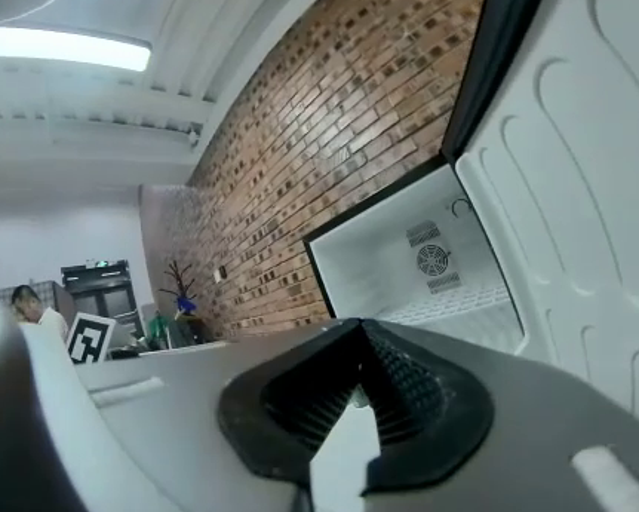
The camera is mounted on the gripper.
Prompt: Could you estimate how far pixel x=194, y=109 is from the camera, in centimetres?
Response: Seen from the camera, pixel x=194, y=109 lies at a depth of 163.8 centimetres.

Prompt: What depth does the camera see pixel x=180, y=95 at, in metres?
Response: The camera sees pixel x=180, y=95 at a depth of 1.491 metres.

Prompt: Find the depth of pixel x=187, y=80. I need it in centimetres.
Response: The depth of pixel x=187, y=80 is 137.4 centimetres.

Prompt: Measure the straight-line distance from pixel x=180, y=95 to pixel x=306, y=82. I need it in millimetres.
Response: Pixel x=180, y=95 and pixel x=306, y=82 are 1384 millimetres apart.

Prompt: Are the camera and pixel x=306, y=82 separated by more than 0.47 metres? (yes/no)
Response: Yes

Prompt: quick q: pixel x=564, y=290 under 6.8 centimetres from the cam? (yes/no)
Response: No

